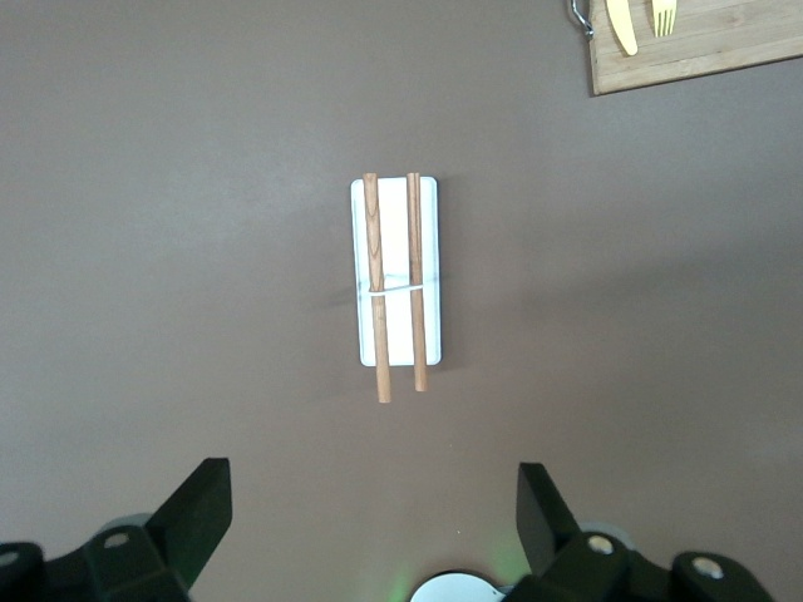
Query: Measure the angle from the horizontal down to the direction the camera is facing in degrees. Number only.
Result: 79
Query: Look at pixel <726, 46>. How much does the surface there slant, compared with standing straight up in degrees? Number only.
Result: 87
